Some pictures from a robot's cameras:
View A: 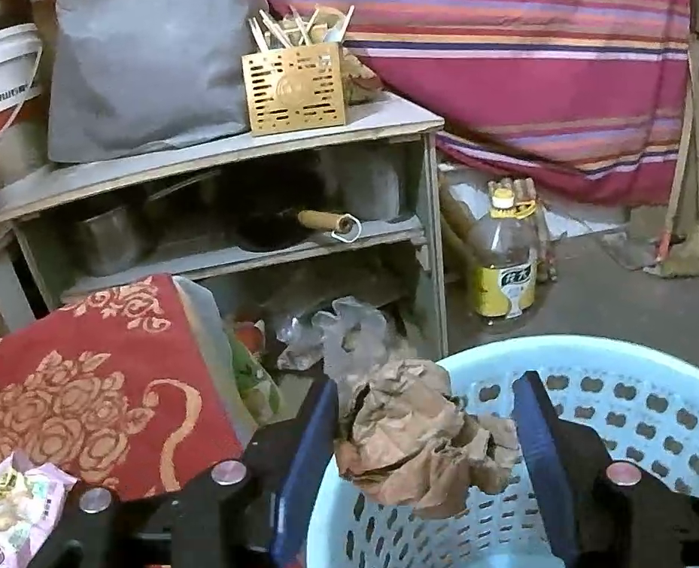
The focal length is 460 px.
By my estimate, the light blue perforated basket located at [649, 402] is twenty-four centimetres from the camera.
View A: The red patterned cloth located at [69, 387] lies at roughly thirty-two centimetres from the camera.
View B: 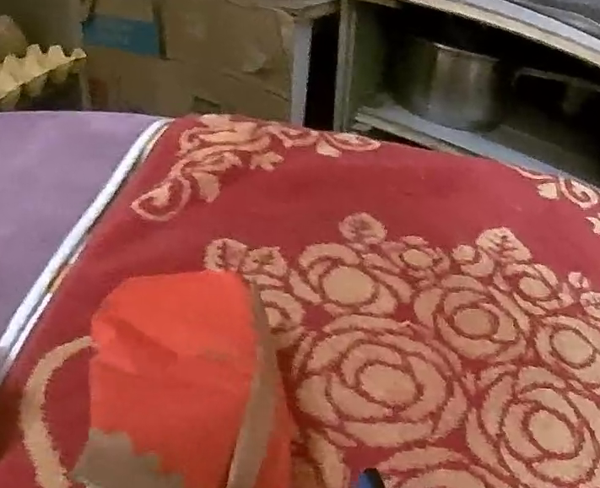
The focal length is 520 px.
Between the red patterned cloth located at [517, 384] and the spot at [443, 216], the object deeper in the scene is the spot at [443, 216].
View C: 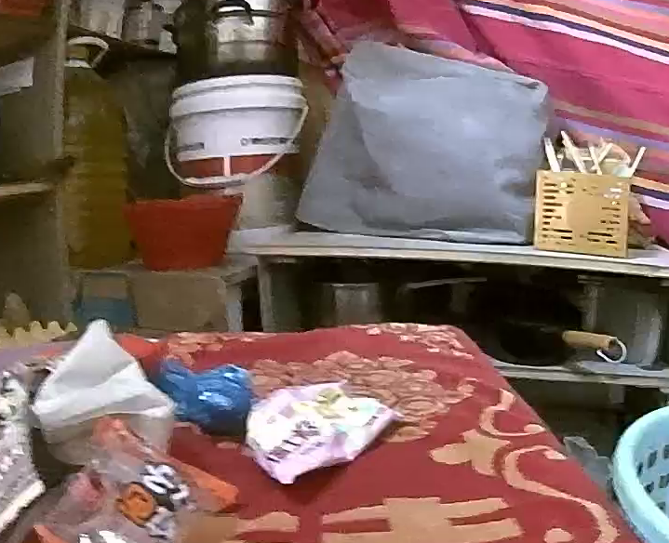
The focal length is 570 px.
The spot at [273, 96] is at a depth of one hundred sixteen centimetres.
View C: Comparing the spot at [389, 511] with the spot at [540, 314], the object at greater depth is the spot at [540, 314].
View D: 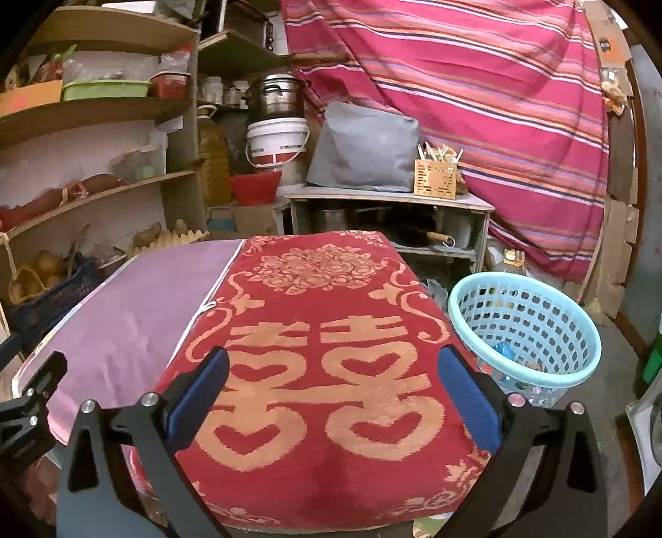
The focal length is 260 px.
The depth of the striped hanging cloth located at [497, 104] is eighty-three centimetres.
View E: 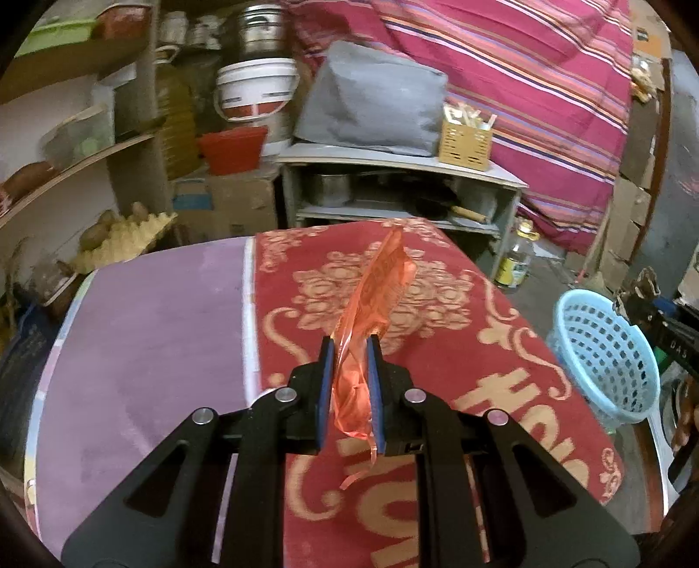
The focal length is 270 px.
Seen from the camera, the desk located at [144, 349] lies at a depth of twenty-five centimetres.
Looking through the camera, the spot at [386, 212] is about eighty-nine centimetres away.
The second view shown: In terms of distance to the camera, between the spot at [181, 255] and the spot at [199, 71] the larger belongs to the spot at [199, 71].
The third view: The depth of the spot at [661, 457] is thirty-three centimetres.
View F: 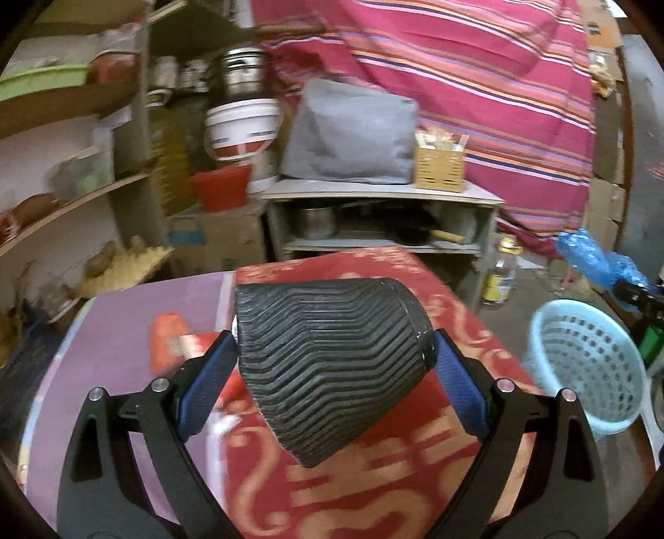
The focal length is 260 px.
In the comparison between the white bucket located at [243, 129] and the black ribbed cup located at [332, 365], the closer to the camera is the black ribbed cup.
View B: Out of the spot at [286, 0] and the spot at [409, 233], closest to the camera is the spot at [409, 233].
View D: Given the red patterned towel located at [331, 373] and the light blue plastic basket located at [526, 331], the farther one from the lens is the light blue plastic basket.
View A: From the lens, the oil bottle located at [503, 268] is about ninety-nine centimetres away.
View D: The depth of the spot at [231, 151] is one hundred thirteen centimetres.
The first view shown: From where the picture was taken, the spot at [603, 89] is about one hundred four centimetres away.
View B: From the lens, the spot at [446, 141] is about sixty-nine centimetres away.
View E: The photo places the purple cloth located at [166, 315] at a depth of thirty centimetres.
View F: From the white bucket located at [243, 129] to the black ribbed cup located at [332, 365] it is ninety-five centimetres.
